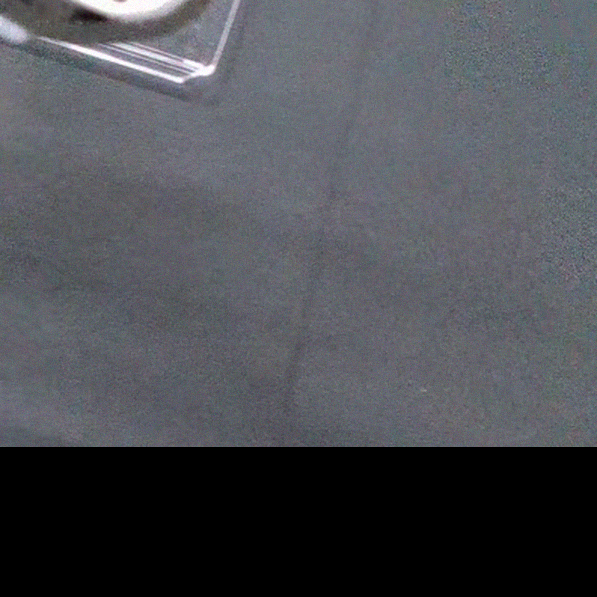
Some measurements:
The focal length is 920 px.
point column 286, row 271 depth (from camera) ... 0.337 meters
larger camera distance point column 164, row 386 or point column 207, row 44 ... Point column 207, row 44
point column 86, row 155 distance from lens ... 0.345 meters
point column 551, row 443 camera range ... 0.322 meters
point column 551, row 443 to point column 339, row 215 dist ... 0.112 meters
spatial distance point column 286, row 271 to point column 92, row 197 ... 0.076 meters
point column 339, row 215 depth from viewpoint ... 0.358 meters
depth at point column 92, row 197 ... 0.335 meters
